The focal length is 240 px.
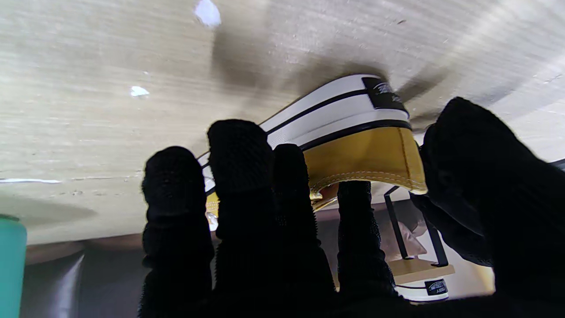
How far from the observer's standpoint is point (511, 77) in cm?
17.3

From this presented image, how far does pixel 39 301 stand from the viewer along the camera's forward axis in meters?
0.413

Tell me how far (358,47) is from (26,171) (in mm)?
235

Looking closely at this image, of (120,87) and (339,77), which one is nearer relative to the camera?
(120,87)

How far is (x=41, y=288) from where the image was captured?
420mm

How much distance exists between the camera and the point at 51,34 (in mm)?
83

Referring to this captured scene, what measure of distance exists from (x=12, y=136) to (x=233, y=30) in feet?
0.460

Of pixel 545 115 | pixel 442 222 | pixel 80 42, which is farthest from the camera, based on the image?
pixel 545 115

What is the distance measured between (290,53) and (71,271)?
588 mm

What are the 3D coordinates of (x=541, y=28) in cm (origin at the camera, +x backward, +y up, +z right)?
(-12.9, 7.0, 13.9)

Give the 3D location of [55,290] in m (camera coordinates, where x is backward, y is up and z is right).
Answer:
(-0.427, -0.241, -0.420)

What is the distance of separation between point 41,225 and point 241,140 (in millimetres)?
389

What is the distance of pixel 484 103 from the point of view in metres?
0.206

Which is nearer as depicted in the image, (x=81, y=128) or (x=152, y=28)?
(x=152, y=28)

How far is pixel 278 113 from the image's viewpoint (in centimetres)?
15.9

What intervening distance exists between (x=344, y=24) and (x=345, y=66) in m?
0.027

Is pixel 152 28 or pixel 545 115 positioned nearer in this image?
pixel 152 28

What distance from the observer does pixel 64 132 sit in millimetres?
136

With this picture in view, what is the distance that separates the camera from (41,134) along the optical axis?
0.134 m

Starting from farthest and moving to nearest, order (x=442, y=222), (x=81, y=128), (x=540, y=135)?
1. (x=540, y=135)
2. (x=442, y=222)
3. (x=81, y=128)

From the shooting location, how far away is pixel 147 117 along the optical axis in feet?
0.451

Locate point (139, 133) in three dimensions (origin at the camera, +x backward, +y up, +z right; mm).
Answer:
(-151, 15, -94)

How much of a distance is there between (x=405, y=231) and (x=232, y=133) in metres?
0.793
